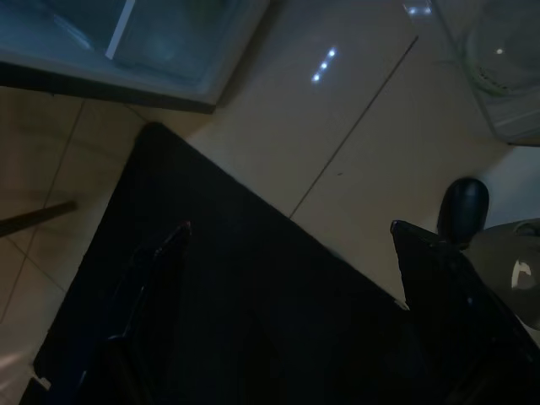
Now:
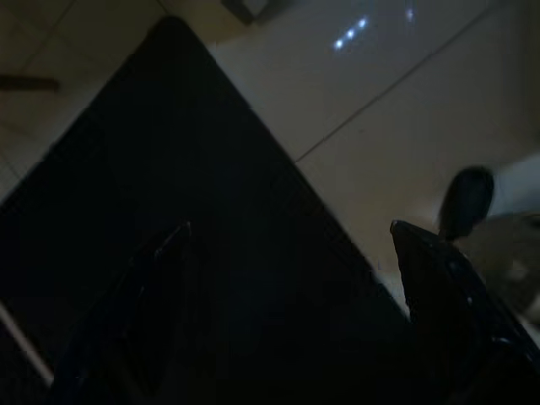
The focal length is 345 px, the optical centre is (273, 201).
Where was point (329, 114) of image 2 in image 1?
[308, 166]
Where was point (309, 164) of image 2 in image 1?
[301, 216]
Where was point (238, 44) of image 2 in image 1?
[210, 129]
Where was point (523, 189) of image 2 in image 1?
[512, 184]
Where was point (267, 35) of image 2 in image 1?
[232, 115]
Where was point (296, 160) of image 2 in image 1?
[290, 216]
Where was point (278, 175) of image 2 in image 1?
[280, 234]
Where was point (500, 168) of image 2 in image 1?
[483, 171]
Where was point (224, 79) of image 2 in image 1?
[208, 163]
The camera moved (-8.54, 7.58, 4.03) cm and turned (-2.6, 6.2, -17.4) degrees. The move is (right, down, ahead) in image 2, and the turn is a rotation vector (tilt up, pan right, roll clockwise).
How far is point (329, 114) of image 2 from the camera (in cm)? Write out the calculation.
Match in image 1: (308, 166)
Lens distortion: small
With the camera's turn undone = (308, 166) rotated by (2.6, -6.2, 17.4) degrees = (282, 157)
Shift in x = 282 − 329 = -47 px
Pixels from centre = 282 − 273 = 9 px
Depth = (focal length × move right − pixels from centre × move ahead) / shift = (345 × (-8.54) − 9 × 4.03) / (-47) = (-2946.3 − 36.27) / (-47) = -2982.57 / (-47) = 63.5 cm
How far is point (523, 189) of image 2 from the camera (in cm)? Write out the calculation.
Match in image 1: (512, 184)
Lens distortion: small
With the camera's turn undone = (512, 184) rotated by (2.6, -6.2, 17.4) degrees = (458, 232)
Shift in x = 458 − 523 = -65 px
Pixels from centre = 458 − 273 = 185 px
Depth = (focal length × move right − pixels from centre × move ahead) / shift = (345 × (-8.54) − 185 × 4.03) / (-65) = (-2946.3 − 745.55) / (-65) = -3691.85 / (-65) = 56.8 cm
